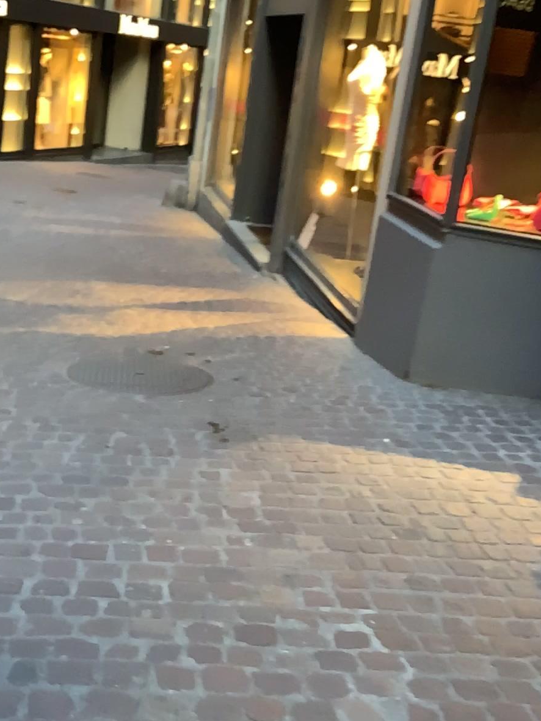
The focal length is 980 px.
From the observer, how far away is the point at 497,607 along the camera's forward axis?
2708 millimetres

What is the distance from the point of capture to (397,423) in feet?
14.1

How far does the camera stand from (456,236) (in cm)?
489

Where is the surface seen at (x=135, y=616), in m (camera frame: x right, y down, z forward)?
(-0.33, 0.62, 2.42)

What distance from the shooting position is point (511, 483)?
12.0 ft

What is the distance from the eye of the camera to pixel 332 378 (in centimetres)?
492

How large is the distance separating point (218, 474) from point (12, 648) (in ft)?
4.30

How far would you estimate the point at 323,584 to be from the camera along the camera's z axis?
8.89ft

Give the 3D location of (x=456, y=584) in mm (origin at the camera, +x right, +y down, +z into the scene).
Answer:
(514, 618, 2811)

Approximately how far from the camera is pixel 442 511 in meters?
3.34

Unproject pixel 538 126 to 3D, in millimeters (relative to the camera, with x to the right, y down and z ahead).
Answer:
(1294, -1127, 4690)

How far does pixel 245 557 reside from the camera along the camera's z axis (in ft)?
9.25

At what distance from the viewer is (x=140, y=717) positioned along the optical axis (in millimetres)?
2037
